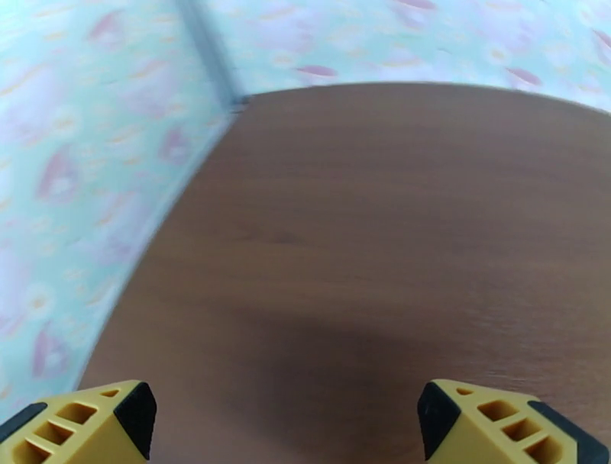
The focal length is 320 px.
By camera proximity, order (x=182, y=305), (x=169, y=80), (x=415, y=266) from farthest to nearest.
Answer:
(x=169, y=80)
(x=182, y=305)
(x=415, y=266)

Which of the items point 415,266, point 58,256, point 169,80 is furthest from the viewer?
point 169,80

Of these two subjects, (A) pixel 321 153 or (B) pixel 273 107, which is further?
(B) pixel 273 107

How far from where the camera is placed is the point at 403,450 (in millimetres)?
135

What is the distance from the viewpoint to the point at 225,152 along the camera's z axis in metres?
0.362

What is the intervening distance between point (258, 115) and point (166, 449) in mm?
382

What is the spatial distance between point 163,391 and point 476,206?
271mm

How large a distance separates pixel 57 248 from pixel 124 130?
159mm

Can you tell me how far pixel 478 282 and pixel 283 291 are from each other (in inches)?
5.28

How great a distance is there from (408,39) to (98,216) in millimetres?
437

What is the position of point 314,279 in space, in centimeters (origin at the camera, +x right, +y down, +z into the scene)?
(1.7, 2.7, 22.1)

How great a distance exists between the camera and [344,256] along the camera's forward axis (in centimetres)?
22.6

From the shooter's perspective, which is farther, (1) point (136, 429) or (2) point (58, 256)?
(2) point (58, 256)

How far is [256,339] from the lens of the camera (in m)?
0.205

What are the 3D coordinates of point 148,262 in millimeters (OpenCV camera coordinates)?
(-133, 21, 284)

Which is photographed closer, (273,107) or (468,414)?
(468,414)

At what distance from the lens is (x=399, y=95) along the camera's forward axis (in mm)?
342

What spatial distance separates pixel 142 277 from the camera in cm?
27.4

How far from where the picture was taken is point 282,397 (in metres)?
0.175

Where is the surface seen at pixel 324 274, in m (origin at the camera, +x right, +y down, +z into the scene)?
(0.024, 0.024, 0.222)

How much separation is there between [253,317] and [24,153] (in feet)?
0.889

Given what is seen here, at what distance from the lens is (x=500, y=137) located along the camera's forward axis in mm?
254

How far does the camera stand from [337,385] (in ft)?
0.563
